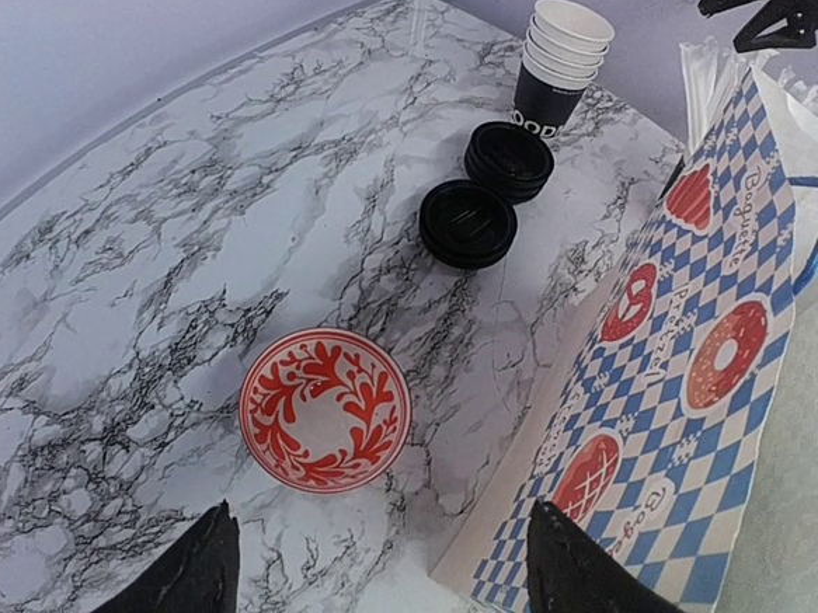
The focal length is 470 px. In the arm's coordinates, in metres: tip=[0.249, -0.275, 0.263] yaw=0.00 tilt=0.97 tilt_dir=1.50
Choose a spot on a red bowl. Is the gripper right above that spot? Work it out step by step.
Red bowl: at (323, 406)
Spot straight below the gripper: (353, 538)
Offset right in the image ~ -0.023 m
Offset up in the image ~ 0.099 m
Image right, in the arm's axes = (cos(yaw), sin(yaw)) = (cos(0.00), sin(0.00)) = (1.000, 0.000)
Image up, in the arm's axes = (-sin(yaw), cos(yaw)) = (0.000, 1.000)
Move = offset right * image right + offset up * image up = -0.023 * (1.000, 0.000) + 0.099 * (0.000, 1.000) = (-0.023, 0.099) m
Goal = tip + move = (0.249, -0.275) + (-0.023, 0.099) = (0.226, -0.176) m
Distance to move = sqrt((-0.023)**2 + 0.099**2) = 0.102 m
Lined up (within 0.02 m)? 0.102 >= 0.02, so no
